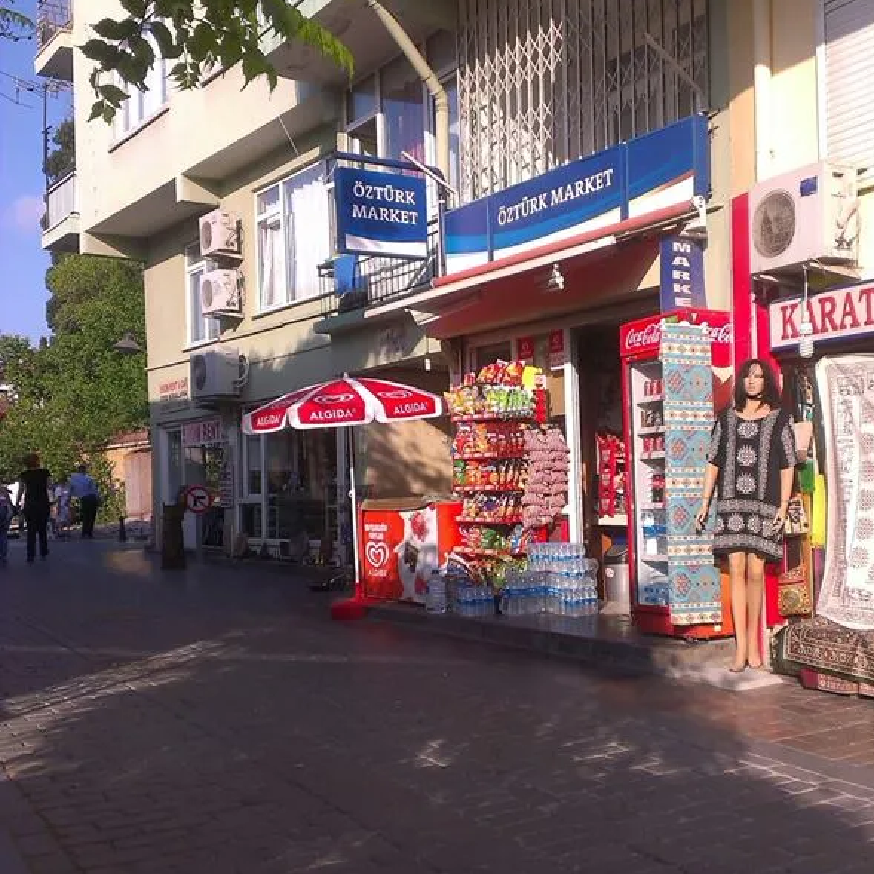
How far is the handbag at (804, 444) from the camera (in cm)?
806.2
